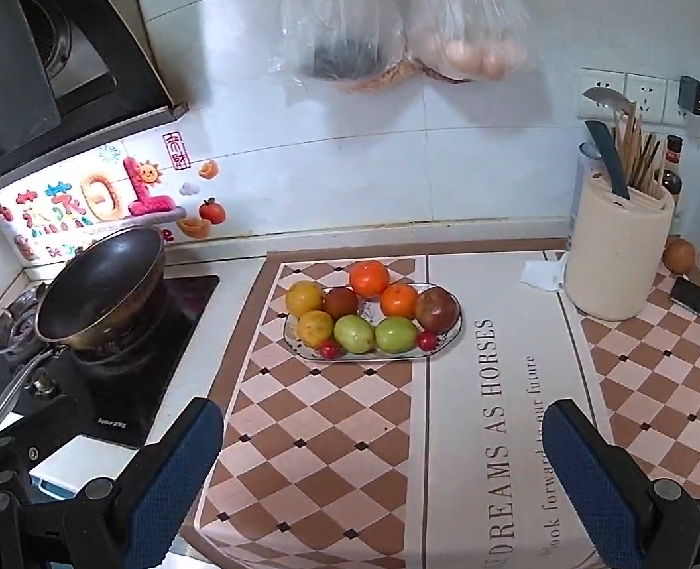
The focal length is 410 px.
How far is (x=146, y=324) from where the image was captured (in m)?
0.672

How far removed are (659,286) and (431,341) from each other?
0.455 metres

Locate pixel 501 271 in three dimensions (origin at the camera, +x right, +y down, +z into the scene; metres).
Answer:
(0.273, -0.024, 0.707)

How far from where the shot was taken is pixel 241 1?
0.529 m

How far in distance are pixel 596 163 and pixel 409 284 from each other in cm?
37.9

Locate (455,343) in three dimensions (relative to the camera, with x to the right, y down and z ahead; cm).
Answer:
(16.0, 9.0, 60.5)

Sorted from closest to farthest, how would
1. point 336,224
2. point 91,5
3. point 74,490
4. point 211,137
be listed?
point 91,5 < point 74,490 < point 211,137 < point 336,224

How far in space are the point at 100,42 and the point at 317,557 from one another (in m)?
0.785

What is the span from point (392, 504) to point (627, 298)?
18.15 inches

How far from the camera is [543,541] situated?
1.174 feet

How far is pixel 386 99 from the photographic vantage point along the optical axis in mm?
629

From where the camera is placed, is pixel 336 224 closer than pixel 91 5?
No

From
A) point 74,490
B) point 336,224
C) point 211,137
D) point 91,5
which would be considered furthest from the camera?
point 336,224

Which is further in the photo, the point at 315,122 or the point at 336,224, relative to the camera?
the point at 336,224

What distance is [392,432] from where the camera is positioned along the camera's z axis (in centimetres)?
51.3

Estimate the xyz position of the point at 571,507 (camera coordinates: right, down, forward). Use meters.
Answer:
(0.254, 0.264, 0.378)

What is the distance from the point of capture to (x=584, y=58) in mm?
513

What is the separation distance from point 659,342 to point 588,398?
17.7cm

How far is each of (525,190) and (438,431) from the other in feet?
1.552

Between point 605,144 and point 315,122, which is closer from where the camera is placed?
point 605,144

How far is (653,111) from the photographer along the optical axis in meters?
0.536

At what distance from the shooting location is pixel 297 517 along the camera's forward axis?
44.2 cm

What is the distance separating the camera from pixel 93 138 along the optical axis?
615mm
